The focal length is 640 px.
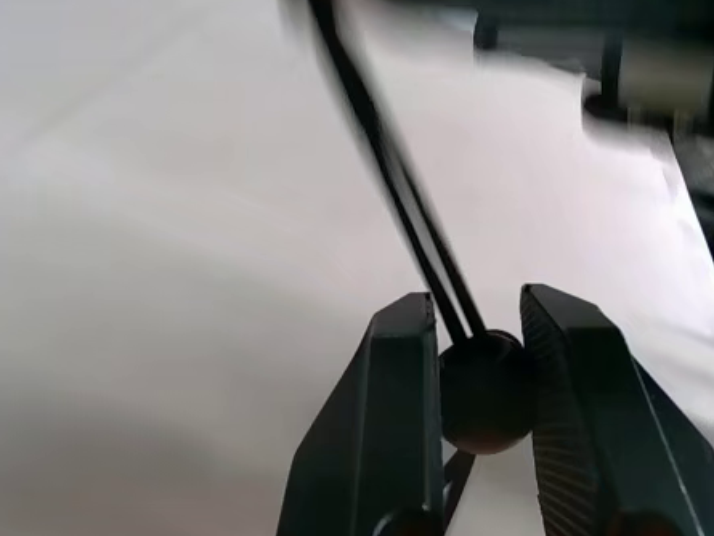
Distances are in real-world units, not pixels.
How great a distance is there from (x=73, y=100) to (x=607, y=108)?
0.301 meters

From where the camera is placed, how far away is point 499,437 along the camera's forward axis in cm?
9.0

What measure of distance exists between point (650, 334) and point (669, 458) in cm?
28.7

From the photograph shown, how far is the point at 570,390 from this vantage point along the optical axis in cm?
6.8

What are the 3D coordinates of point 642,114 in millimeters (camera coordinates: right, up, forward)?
(41, 22, 88)

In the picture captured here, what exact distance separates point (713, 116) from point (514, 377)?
0.045 metres

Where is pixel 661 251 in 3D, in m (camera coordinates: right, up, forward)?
(0.195, 0.011, 0.389)

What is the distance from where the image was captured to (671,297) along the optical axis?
35.1cm

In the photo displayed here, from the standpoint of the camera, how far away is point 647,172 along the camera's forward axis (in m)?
0.466

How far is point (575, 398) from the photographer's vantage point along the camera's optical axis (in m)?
0.066

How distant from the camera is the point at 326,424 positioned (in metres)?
0.069

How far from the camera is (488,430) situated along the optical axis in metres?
0.089

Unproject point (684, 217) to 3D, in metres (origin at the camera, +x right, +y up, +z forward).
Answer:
(0.235, 0.036, 0.434)

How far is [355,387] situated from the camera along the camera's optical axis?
0.071 metres

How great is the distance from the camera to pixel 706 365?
0.315 metres
